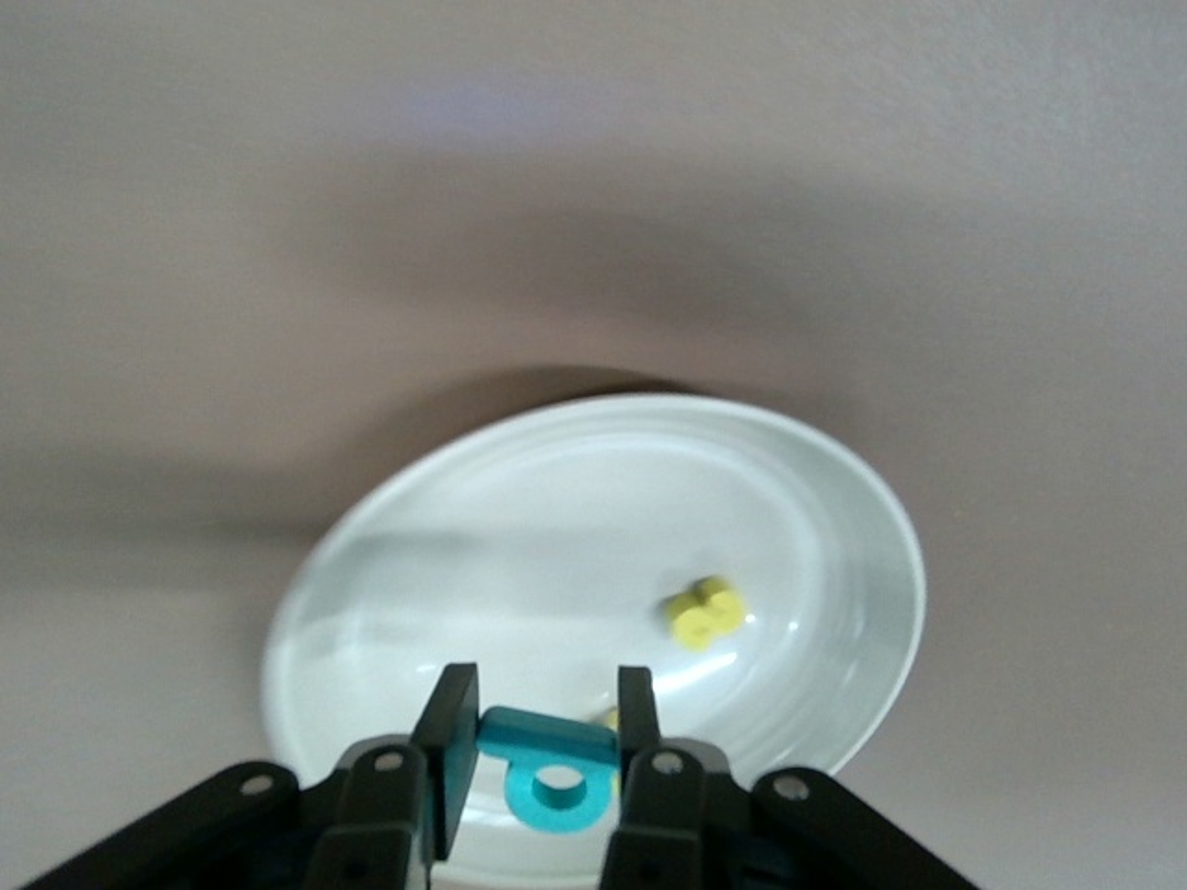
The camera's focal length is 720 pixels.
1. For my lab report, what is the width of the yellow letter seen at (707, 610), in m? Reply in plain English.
The real width of the yellow letter seen at (707, 610) is roughly 0.025 m.
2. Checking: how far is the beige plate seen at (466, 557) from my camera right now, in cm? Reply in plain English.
The distance from the camera to the beige plate seen at (466, 557) is 21.1 cm.
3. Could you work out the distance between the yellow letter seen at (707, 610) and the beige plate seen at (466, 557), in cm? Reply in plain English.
The yellow letter seen at (707, 610) and the beige plate seen at (466, 557) are 7.9 cm apart.
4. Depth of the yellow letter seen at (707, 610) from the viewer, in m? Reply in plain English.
From the lens, the yellow letter seen at (707, 610) is about 0.231 m away.
